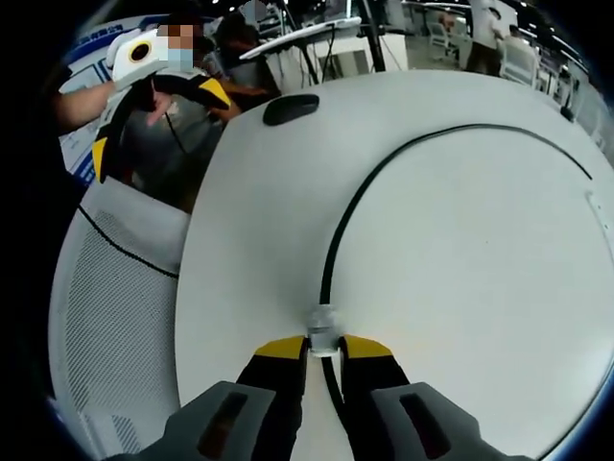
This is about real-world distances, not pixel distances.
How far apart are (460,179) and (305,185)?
15.9cm

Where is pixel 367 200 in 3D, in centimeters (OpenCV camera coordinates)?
(4.6, -3.4, 17.4)

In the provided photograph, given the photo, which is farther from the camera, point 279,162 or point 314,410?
point 279,162

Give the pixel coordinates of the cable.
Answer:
[360, 191]

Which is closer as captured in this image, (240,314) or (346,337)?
(346,337)

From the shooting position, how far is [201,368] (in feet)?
0.441

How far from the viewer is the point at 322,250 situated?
16.2cm

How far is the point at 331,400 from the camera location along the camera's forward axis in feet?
0.341

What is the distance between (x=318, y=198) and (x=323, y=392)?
0.163 metres

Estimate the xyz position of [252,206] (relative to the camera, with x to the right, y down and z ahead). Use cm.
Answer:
(-6.8, -3.4, 21.0)

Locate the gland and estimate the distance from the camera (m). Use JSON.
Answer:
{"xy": [323, 322], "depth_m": 0.114}

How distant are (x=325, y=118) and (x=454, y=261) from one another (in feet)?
0.847

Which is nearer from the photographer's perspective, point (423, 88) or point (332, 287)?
point (332, 287)

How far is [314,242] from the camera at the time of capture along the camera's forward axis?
167mm

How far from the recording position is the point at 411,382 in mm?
96

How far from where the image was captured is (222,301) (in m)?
0.163

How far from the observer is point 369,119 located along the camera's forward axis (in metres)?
0.239

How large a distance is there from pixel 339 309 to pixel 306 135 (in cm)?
22.5

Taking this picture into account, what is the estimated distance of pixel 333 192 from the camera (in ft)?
0.619
